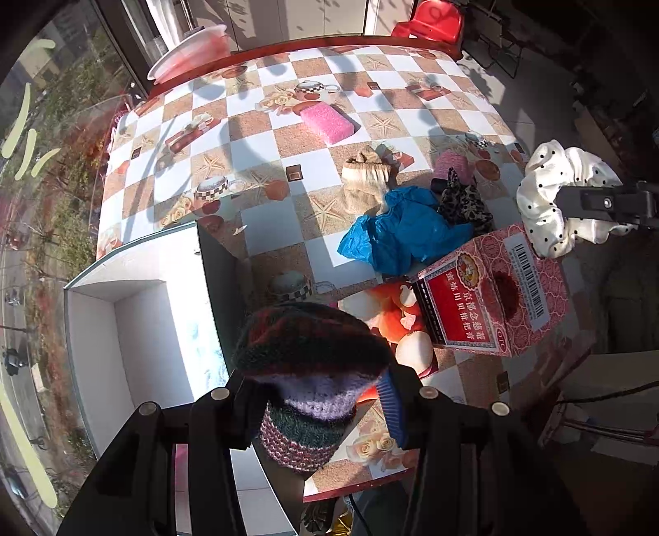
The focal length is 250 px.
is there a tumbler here no
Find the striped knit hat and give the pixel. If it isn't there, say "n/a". (x=309, y=363)
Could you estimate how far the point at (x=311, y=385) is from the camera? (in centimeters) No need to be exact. Close to 8 cm.
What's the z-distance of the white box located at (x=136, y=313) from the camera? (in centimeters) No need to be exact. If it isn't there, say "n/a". Depth: 26 cm.
